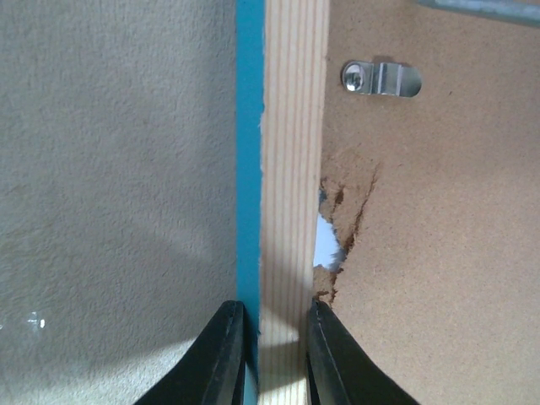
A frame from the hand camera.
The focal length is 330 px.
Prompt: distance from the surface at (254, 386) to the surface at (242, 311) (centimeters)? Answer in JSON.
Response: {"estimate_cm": 1.9}

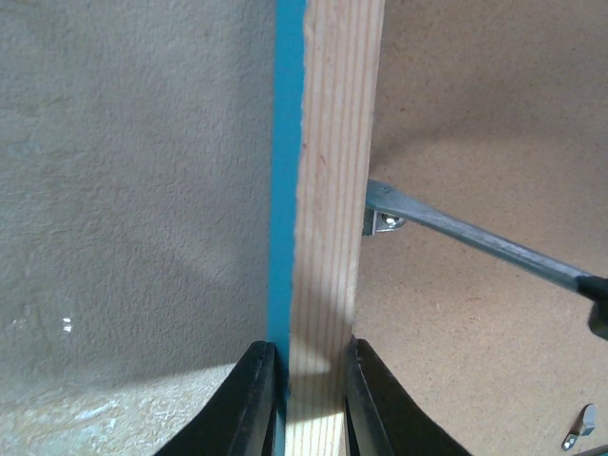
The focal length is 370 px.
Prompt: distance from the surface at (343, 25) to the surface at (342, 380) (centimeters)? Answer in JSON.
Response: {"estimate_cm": 7.5}

